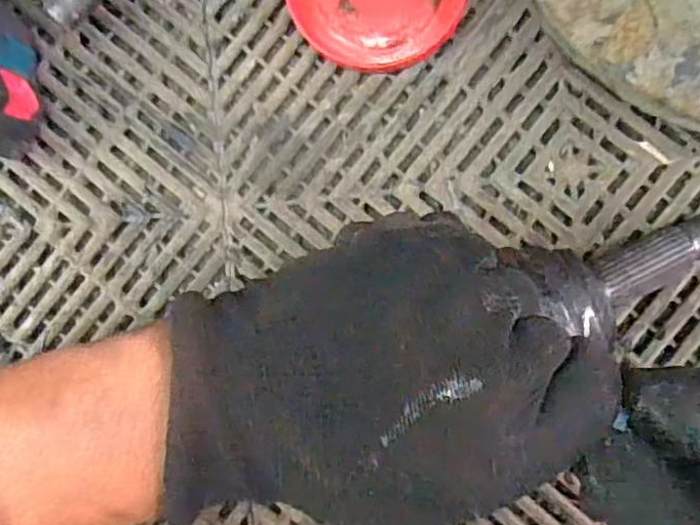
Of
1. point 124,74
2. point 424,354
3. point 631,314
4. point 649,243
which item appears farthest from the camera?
point 124,74

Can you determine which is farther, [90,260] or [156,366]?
[90,260]

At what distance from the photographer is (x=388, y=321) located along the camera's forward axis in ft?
0.596

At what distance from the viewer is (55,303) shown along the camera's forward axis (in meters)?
0.410

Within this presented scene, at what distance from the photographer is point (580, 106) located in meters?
0.360

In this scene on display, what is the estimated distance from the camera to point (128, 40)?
397 mm

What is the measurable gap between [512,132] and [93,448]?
0.889 feet

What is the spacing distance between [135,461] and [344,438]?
5.7 cm

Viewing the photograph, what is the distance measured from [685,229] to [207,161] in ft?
0.871

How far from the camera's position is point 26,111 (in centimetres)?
37.6

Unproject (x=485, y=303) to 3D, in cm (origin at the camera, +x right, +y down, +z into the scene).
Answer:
(3.8, 1.1, 18.6)

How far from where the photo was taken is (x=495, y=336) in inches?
7.15

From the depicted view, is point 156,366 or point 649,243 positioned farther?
point 649,243

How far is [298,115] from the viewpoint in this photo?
38.5cm

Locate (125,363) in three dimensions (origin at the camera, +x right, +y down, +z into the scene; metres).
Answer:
(-0.062, 0.028, 0.190)

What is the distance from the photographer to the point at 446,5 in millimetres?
362

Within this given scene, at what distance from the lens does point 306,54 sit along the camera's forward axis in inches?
15.10

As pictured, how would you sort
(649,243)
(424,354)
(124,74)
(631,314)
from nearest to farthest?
(424,354) → (649,243) → (631,314) → (124,74)

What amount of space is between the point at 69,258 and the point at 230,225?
0.100 meters

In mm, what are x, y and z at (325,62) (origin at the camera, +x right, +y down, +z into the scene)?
(-14, -117, 382)

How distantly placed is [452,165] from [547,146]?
0.178 ft

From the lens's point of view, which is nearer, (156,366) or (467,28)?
(156,366)

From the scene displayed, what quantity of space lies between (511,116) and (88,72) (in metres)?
0.251
